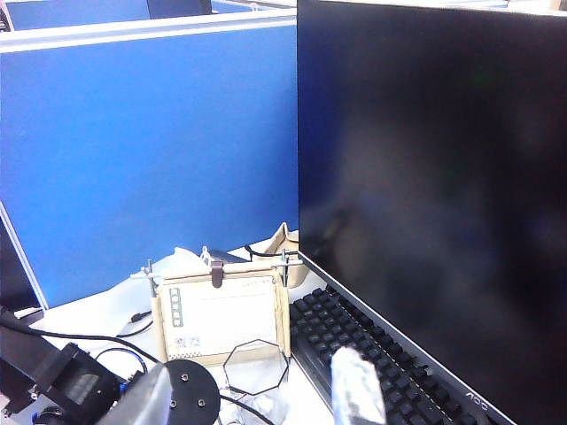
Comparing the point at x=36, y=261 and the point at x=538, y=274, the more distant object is the point at x=36, y=261.
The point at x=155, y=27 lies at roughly 61 cm from the camera.
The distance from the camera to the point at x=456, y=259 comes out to 38 cm.
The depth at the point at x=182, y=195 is 76 cm.
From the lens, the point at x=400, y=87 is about 37 cm away.
